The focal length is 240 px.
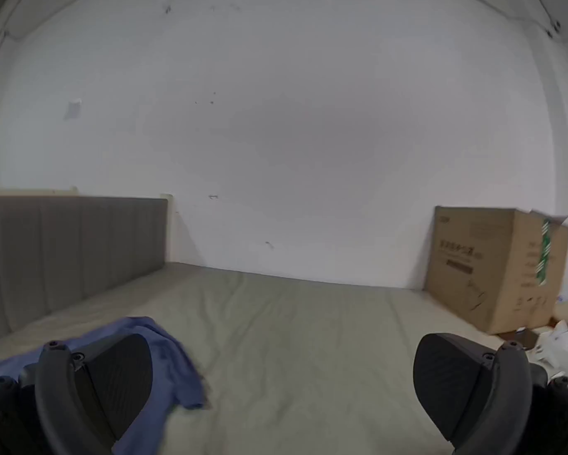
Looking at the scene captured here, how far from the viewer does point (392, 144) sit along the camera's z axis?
3.904 ft

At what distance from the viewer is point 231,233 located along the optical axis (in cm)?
127.7

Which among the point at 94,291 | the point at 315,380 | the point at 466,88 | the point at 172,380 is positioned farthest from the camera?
the point at 466,88

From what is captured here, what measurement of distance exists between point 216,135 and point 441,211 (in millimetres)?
1345

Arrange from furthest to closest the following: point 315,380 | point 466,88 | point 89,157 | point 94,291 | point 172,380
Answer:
1. point 89,157
2. point 466,88
3. point 94,291
4. point 315,380
5. point 172,380

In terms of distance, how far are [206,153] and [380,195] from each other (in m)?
1.00

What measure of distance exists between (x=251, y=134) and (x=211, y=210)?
478 millimetres

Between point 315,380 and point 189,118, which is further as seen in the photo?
point 189,118

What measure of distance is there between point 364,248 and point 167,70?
5.474 ft

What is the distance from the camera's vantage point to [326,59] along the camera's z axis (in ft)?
3.83

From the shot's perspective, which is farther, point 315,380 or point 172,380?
point 315,380

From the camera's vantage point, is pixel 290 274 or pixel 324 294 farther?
pixel 290 274

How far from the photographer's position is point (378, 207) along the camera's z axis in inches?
48.32

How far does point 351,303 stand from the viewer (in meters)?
0.96

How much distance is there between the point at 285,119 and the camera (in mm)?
1213

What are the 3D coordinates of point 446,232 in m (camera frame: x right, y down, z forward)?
(0.871, 0.027, 1.071)

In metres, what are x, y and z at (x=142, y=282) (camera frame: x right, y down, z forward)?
(-0.622, 0.242, 0.901)

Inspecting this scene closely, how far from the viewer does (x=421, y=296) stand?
1098 mm

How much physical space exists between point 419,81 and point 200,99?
4.456 feet

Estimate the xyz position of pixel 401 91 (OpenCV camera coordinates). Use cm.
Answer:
(71.0, -81.6, 115.4)

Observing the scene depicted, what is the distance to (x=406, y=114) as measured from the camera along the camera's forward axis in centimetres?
116.7

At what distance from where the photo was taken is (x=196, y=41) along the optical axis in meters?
1.18

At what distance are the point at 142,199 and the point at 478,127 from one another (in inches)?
79.98
